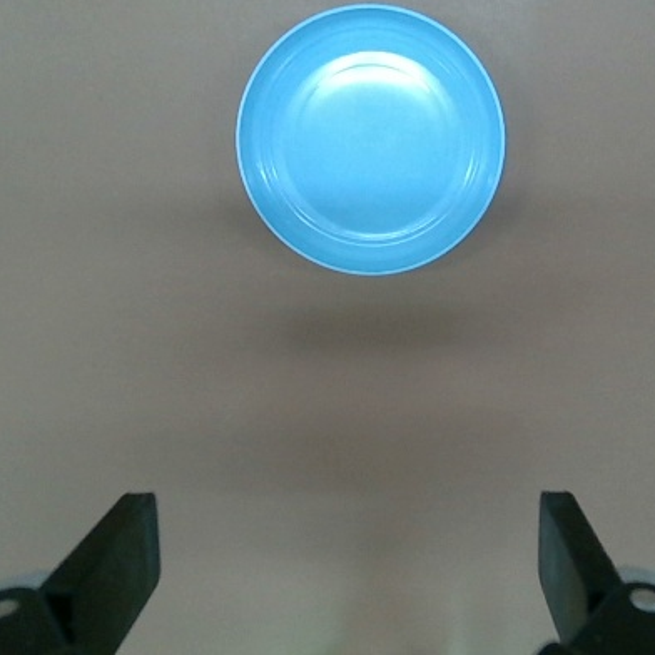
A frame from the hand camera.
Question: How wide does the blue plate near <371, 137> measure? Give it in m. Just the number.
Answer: 0.198

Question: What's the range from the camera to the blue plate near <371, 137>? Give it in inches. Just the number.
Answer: 19.5

